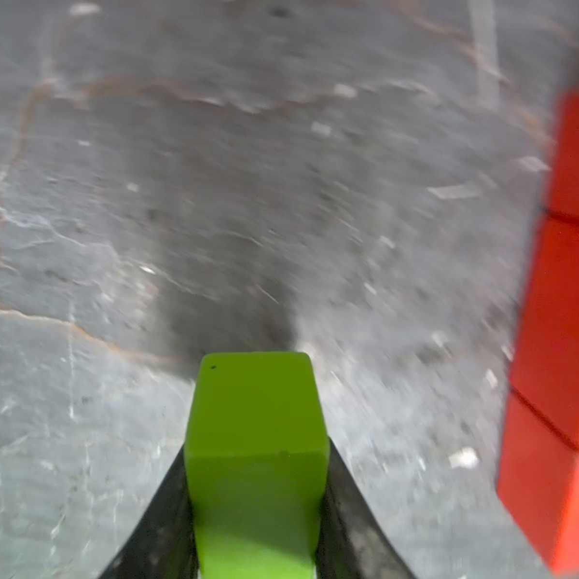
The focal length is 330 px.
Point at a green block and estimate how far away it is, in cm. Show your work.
Position in the image: (257, 443)
Endpoints: (185, 465), (327, 465)
Apparent size = 327 − 185 = 142 px
Actual size ≈ 3.2 cm
Depth = focal length × actual size / apparent size = 330 × 3.2 / 142 = 7.4 cm
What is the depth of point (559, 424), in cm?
10.1
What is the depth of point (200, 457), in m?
0.072
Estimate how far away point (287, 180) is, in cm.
8.9
